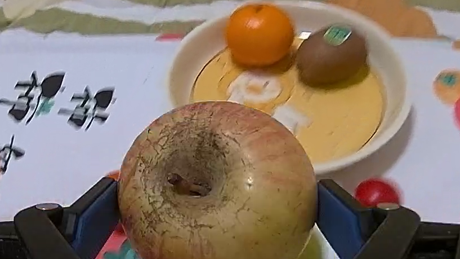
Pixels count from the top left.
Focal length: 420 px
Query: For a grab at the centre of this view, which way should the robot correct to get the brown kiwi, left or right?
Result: Right.
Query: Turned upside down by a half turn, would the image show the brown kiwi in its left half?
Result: Yes.
